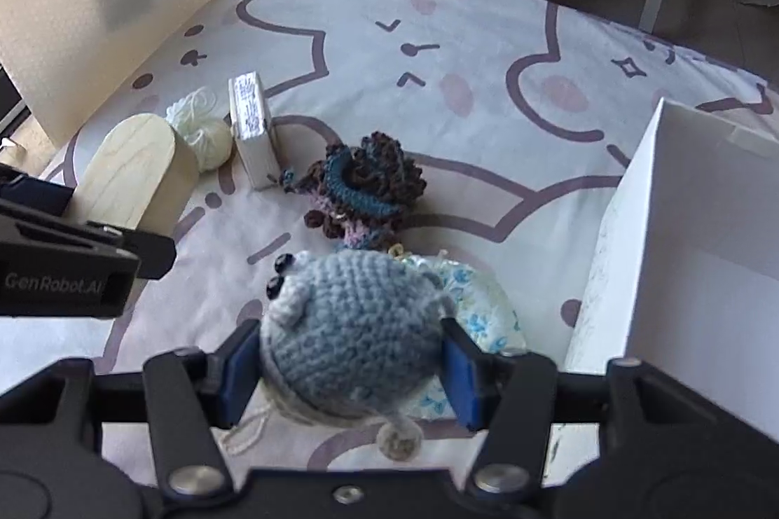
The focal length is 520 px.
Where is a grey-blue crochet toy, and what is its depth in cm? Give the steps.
Location: (352, 340)
Edge pixels: (262, 324), (438, 369)
Size in the image = sqrt((438 - 262)**2 + (369 - 324)**2) = 182 px
True size ~ 4.3 cm
Depth = focal length * true size / size in the image = 520 * 4.3 / 182 = 12.3 cm
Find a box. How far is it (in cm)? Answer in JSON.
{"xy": [749, 270], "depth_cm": 30.5}
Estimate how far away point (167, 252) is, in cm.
20.0
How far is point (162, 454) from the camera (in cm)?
6.0
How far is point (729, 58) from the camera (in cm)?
71.3
